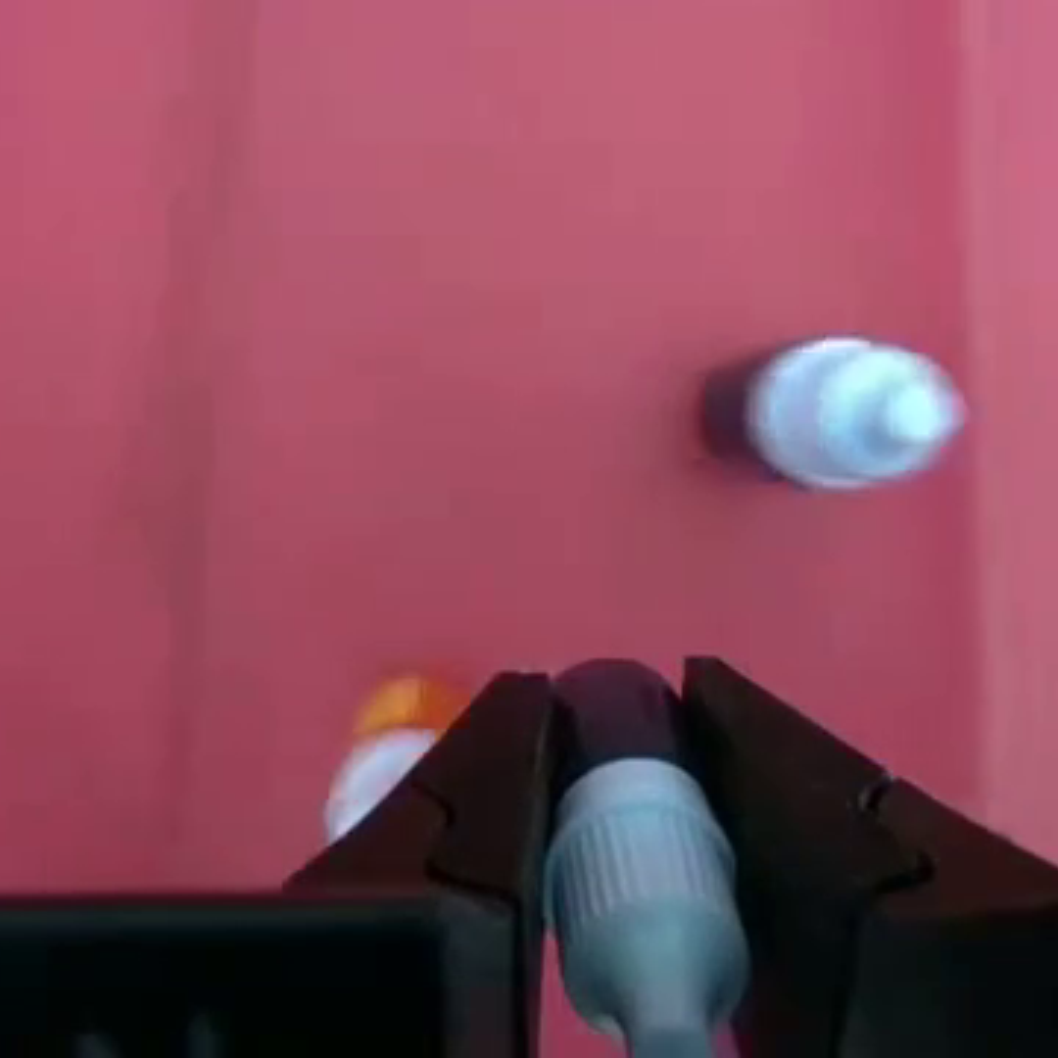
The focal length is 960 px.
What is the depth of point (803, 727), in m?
0.09
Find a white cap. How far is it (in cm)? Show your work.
Position in the image: (853, 407)
Opposite edges: (855, 339), (855, 486)
Size in pixels = 486 - 339 = 147 px
Actual size: about 1.9 cm
Distance = focal length * actual size / size in pixels = 960 * 1.9 / 147 = 12.4 cm
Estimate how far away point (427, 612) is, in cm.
14.5
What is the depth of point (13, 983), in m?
0.04
